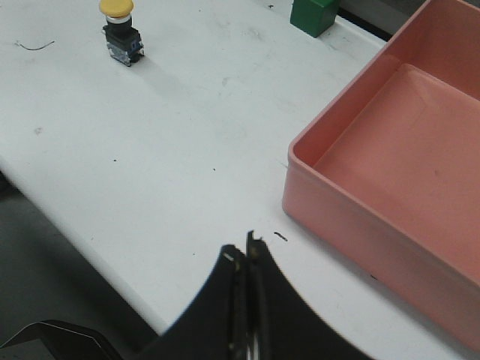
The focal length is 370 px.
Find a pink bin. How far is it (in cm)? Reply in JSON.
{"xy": [384, 174], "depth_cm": 40.9}
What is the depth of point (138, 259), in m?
0.344
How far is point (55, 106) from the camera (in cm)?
43.0
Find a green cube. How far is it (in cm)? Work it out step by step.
Position in the image: (312, 15)
Edge pixels: (290, 18), (334, 18)
Size in pixels = 334 - 290 = 44 px
True size ≈ 6.2 cm
Distance from the camera = focal length * true size / size in pixels = 370 * 6.2 / 44 = 52.1 cm
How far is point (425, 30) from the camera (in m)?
0.458
